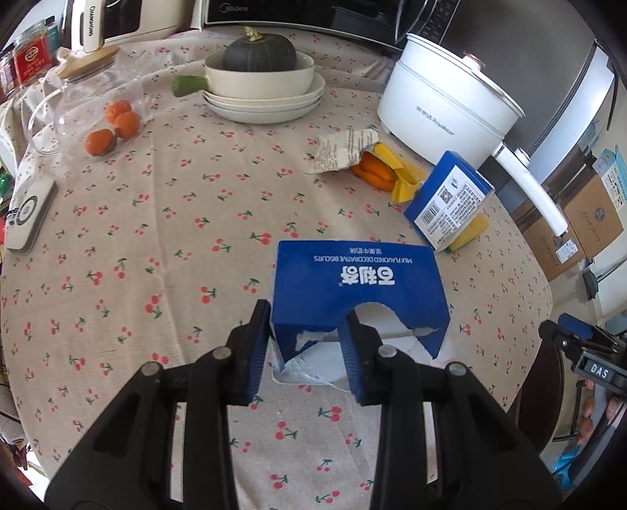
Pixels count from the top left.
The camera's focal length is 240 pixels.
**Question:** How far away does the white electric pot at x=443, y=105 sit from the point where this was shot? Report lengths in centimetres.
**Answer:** Around 24.5 centimetres

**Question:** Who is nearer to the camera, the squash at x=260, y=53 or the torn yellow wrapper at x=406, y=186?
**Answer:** The torn yellow wrapper

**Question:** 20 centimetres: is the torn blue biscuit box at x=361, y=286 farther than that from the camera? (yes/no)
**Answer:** No

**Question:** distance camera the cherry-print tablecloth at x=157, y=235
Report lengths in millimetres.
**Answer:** Around 180 millimetres

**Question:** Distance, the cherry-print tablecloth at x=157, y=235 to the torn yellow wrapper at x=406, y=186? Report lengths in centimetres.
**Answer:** Around 21.9 centimetres

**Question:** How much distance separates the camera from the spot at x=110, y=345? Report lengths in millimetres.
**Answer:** Around 125 millimetres

